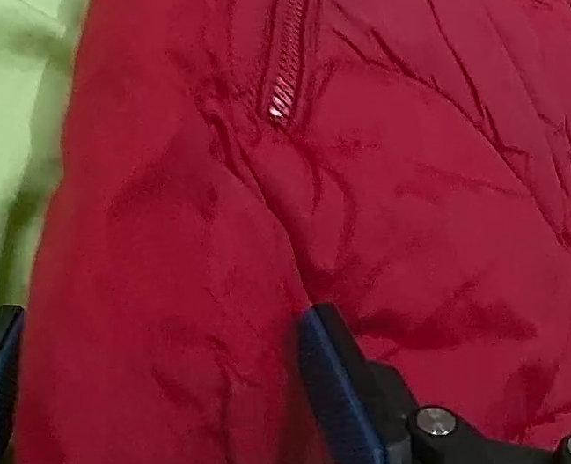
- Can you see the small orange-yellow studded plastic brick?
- no
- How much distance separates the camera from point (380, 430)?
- 8.1 centimetres
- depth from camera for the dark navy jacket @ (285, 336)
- not visible
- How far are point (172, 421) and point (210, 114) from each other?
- 6.9 centimetres
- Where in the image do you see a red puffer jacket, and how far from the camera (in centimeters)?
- (369, 128), 16.1 centimetres
